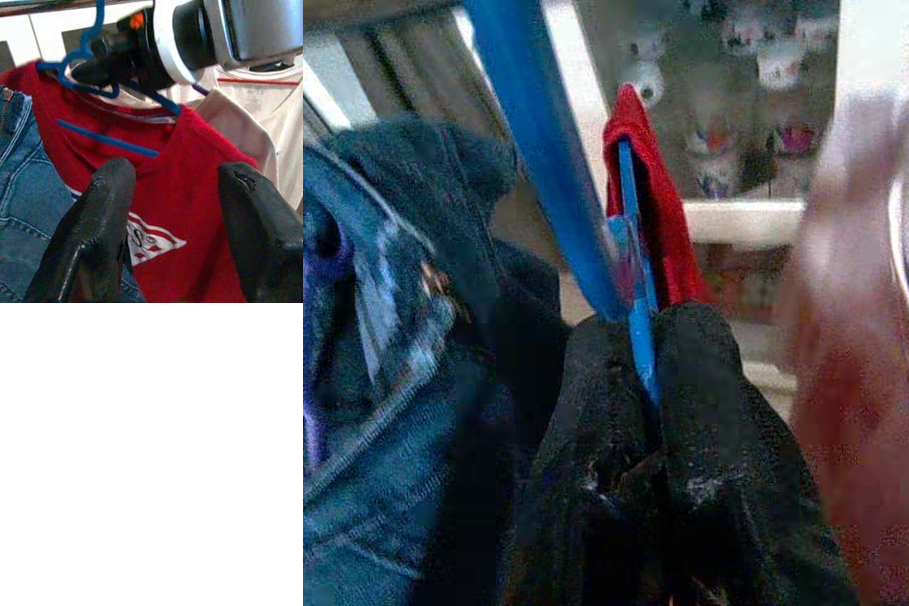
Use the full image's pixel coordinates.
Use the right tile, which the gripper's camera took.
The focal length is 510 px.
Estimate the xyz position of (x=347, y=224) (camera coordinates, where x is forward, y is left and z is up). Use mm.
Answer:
(173, 86, 26)

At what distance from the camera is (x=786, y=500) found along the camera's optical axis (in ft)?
0.186

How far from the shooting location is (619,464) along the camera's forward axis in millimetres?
61

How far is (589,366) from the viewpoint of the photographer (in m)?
0.075

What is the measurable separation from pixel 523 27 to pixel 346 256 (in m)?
0.165

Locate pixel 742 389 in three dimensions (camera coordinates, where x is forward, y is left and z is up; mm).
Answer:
(70, -19, -12)

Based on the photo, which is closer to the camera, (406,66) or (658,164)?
(658,164)

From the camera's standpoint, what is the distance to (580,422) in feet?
0.215

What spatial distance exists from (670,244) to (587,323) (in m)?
0.070

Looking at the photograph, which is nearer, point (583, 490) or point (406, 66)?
point (583, 490)

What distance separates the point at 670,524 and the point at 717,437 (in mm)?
12

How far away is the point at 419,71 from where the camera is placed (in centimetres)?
82.0

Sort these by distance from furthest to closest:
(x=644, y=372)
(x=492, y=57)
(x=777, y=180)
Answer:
(x=777, y=180), (x=644, y=372), (x=492, y=57)

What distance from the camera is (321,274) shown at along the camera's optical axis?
19.2 centimetres

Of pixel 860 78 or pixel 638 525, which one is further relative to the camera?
pixel 860 78

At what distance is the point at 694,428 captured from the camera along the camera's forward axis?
62 mm

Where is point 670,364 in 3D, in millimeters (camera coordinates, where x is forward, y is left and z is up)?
(72, -9, -9)

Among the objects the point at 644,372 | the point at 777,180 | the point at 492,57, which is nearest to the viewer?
the point at 492,57

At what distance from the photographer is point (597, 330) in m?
0.083

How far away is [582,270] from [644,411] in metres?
0.021

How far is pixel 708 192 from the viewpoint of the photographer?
0.687 meters
